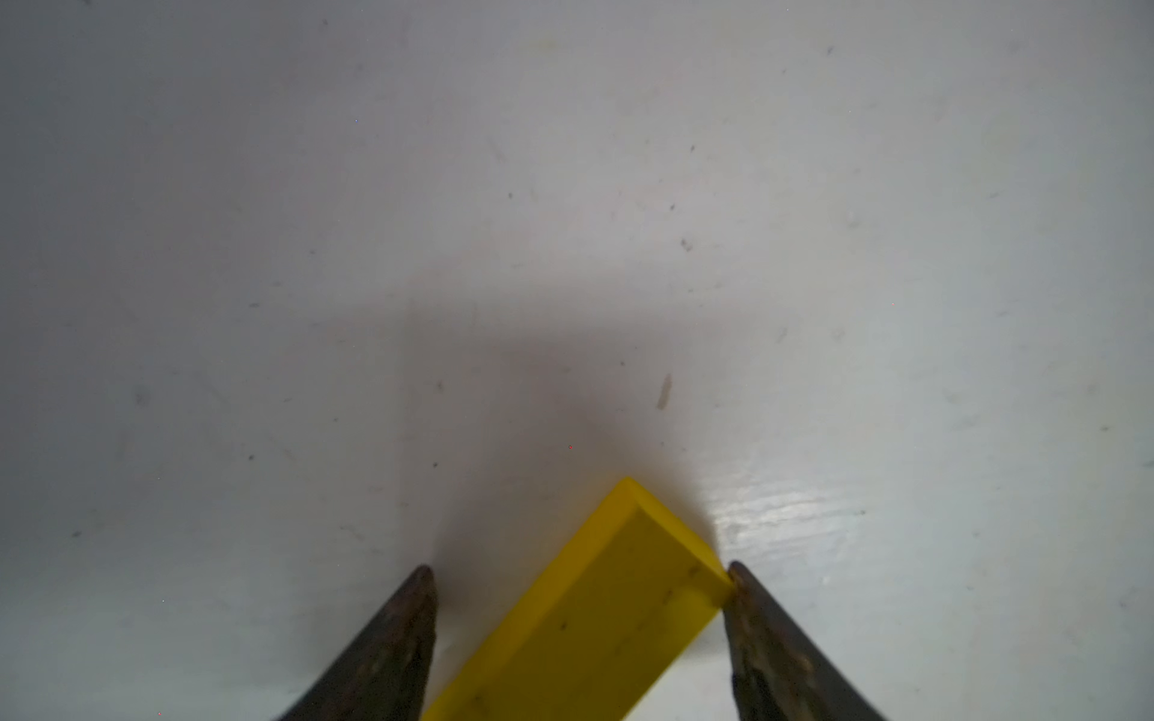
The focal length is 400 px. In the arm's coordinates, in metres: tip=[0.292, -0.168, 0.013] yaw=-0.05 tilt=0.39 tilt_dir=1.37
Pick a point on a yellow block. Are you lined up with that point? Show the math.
Yellow block: pixel (612, 611)
Going straight down, the gripper lands at: (575, 582)
Error right in the image ≈ 0.007 m
Error up in the image ≈ 0.002 m
Image right, in the arm's axes = (cos(yaw), sin(yaw)) = (cos(-0.05), sin(-0.05)) = (0.999, -0.050)
Image up, in the arm's axes = (-sin(yaw), cos(yaw)) = (0.050, 0.999)
Move = error right * image right + error up * image up = 0.007 * (0.999, -0.050) + 0.002 * (0.050, 0.999) = (0.007, 0.002) m
Goal = tip + move = (0.292, -0.168) + (0.007, 0.002) = (0.299, -0.166) m
Length of the move = sqrt(0.007^2 + 0.002^2) = 0.007 m
Lined up (within 0.02 m)? 0.007 < 0.02, so yes
